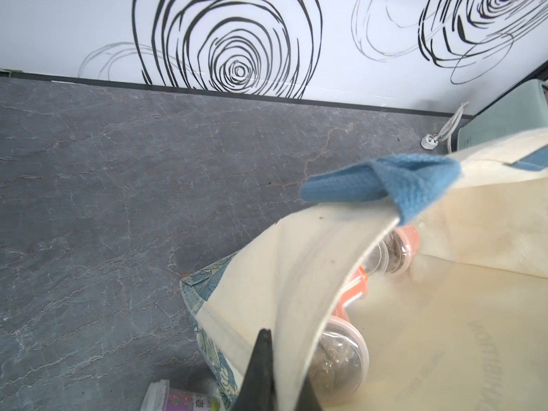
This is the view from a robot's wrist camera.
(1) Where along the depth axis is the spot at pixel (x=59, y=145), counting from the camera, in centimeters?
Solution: 30.0 centimeters
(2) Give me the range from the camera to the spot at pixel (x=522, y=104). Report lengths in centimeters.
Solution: 44.6 centimeters
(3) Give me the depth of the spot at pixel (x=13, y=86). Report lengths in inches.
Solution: 12.3 inches
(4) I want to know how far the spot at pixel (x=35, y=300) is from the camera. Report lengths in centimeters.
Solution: 23.3 centimeters
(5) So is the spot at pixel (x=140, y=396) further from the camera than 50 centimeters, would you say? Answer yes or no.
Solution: No
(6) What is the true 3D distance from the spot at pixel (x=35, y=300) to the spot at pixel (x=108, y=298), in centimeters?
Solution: 6.4 centimeters
